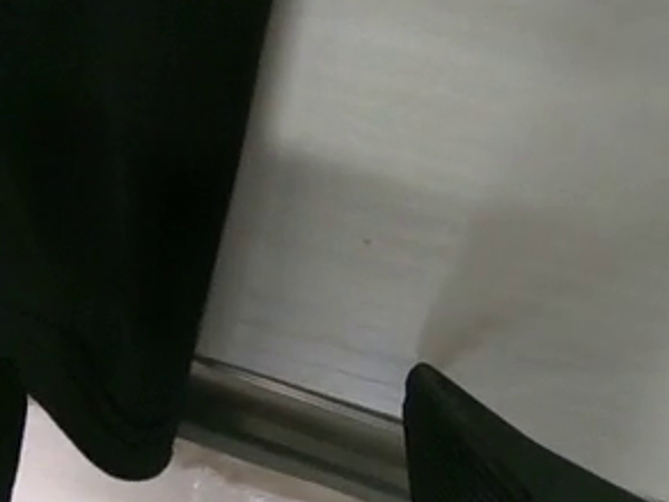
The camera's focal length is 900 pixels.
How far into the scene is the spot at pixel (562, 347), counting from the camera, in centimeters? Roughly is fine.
14 cm

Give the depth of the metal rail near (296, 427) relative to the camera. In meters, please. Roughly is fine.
0.17 m

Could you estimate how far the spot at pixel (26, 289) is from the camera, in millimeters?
159 mm

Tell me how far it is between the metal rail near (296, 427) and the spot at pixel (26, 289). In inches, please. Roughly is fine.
2 in

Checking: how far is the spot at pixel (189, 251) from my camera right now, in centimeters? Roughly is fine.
14 cm

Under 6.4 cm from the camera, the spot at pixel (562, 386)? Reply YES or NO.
NO

